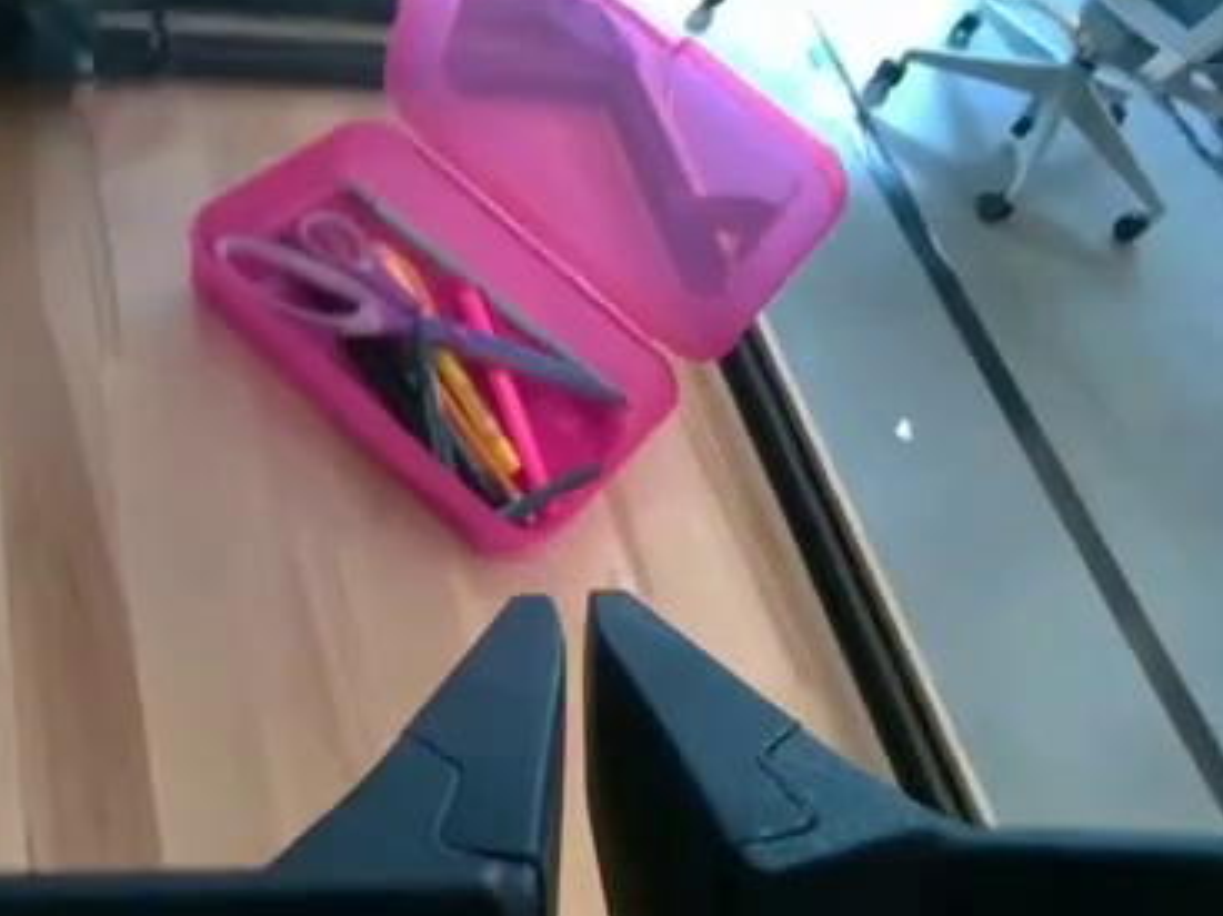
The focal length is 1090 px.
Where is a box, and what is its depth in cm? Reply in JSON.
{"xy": [628, 194], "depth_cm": 48.9}
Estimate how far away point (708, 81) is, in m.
0.43
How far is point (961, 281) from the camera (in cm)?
203.5
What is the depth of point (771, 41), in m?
2.27
